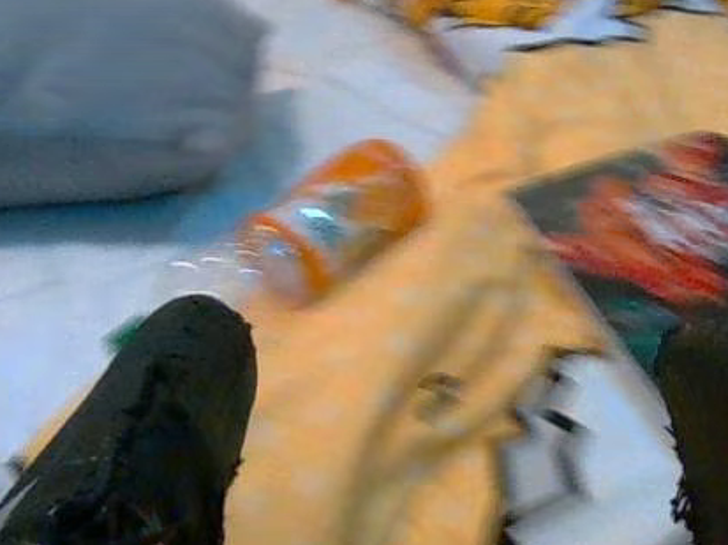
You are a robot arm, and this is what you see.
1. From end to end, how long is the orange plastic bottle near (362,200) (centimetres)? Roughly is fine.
10 cm.
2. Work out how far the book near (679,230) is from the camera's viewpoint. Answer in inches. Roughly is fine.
14 in.
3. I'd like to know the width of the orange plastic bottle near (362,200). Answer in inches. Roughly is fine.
2 in.
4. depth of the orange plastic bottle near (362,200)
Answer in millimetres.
373 mm.
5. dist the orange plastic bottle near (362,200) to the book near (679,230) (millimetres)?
162 mm.
